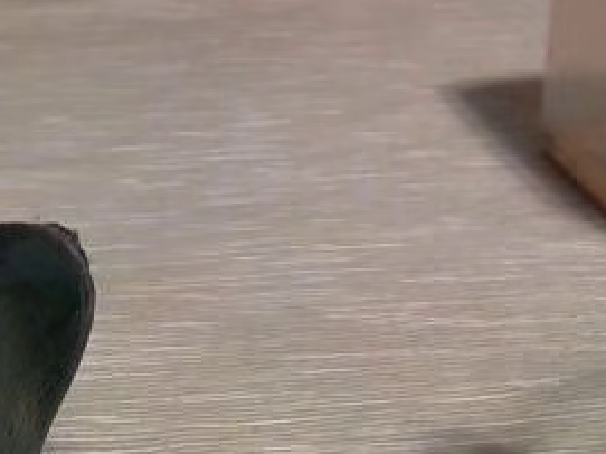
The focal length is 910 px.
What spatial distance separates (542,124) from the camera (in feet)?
0.84

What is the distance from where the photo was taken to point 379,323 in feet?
0.65

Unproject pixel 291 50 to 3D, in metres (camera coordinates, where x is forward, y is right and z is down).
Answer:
(0.345, -0.004, -0.067)

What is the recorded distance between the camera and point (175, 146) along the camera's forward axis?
27.6 centimetres

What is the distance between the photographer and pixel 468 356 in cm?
18.8

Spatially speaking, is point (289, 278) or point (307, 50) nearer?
point (289, 278)

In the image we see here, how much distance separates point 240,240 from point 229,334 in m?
0.04

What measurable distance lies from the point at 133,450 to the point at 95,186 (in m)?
0.10

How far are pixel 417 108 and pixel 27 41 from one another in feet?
0.54

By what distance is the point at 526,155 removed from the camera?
262 millimetres

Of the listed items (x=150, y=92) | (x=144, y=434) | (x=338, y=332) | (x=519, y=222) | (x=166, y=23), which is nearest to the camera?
(x=144, y=434)

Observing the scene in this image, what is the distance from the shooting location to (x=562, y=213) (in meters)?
0.23

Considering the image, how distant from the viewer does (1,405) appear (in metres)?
0.08

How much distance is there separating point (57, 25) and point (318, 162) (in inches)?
6.56

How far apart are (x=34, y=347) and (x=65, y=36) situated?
297 millimetres

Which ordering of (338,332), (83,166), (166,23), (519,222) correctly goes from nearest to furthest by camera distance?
(338,332), (519,222), (83,166), (166,23)

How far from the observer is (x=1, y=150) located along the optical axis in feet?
0.91

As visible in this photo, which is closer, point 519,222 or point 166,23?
point 519,222

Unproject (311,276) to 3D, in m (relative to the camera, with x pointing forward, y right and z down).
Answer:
(0.215, 0.002, 0.011)

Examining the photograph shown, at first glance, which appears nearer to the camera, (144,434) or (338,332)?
(144,434)

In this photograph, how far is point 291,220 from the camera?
0.774ft

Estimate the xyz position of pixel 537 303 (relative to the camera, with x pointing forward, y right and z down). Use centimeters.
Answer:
(20.2, 5.2, 1.7)
